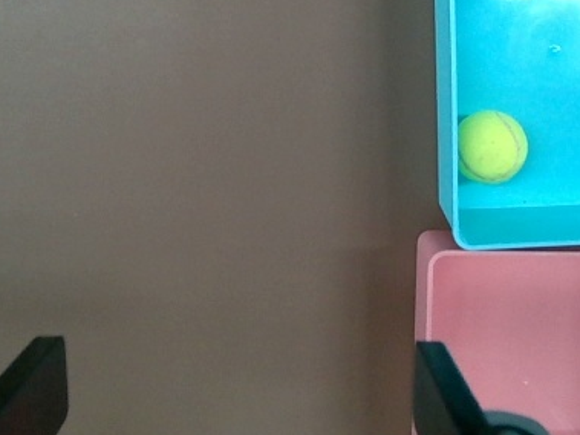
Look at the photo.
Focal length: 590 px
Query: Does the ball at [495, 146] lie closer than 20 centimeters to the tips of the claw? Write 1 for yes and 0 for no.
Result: 0
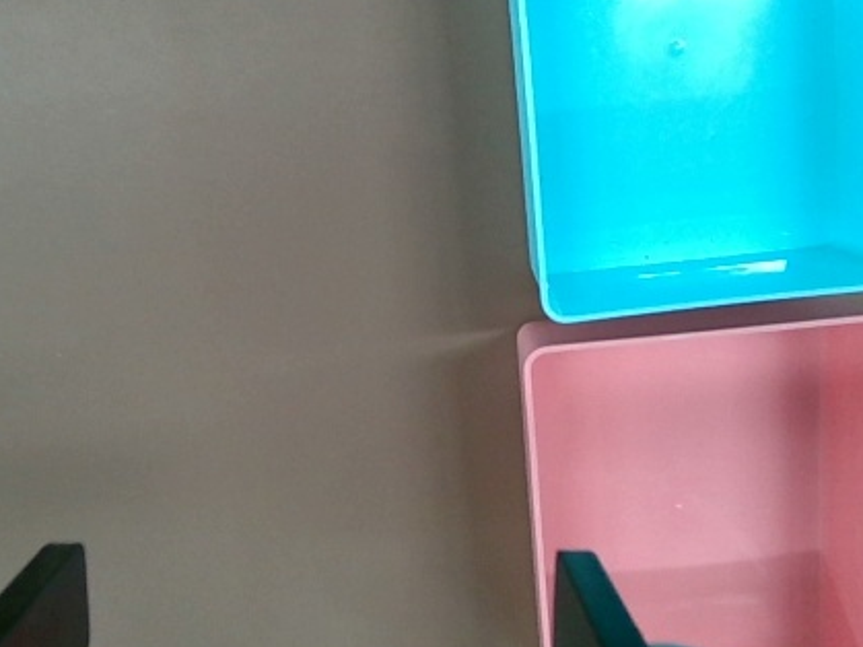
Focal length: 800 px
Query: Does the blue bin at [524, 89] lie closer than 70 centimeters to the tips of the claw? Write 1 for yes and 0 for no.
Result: 1
